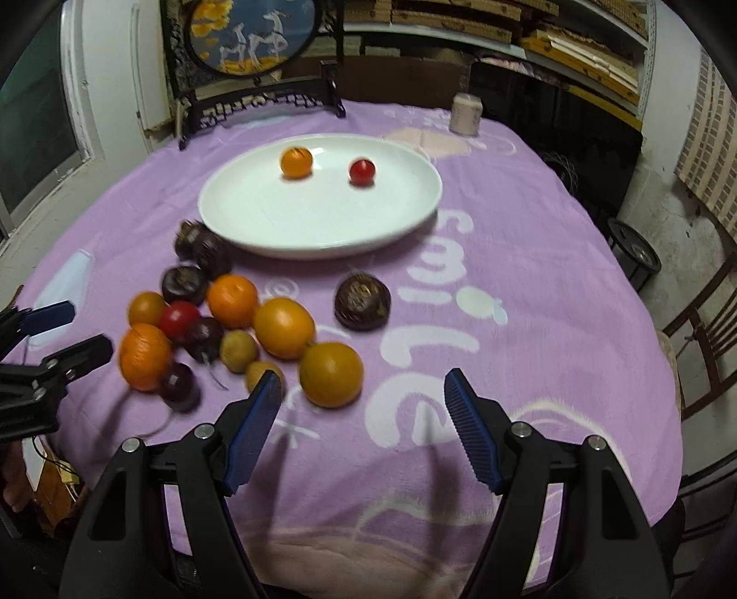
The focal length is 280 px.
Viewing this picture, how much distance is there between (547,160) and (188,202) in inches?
54.19

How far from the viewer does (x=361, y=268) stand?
22.9cm

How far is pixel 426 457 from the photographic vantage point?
13.4cm

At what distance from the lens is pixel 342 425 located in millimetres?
148

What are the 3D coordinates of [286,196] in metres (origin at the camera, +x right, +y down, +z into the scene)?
(-0.087, -0.115, 0.290)

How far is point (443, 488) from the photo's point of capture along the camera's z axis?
119 mm

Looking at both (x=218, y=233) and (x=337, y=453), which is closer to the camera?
(x=337, y=453)

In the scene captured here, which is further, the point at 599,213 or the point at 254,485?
the point at 599,213

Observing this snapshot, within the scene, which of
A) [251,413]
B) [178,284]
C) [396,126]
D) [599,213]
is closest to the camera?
[251,413]

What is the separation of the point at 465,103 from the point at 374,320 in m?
0.53

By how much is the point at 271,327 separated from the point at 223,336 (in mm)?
37

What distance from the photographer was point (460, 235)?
0.26 m

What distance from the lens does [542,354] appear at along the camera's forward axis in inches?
6.93

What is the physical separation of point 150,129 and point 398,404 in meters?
1.72

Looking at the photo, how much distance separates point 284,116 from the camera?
1.861 ft

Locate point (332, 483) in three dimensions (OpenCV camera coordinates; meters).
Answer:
(-0.016, 0.093, 0.123)

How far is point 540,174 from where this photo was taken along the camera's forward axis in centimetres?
37.6

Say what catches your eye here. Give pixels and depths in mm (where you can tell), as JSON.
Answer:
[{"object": "small yellow-brown fruit", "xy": [260, 373]}, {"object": "orange", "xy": [330, 374], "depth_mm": 141}, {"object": "red tomato", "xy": [180, 319], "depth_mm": 166}, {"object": "white plate", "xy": [258, 231], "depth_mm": 249}, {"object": "cherry tomato", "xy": [362, 171], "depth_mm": 288}]
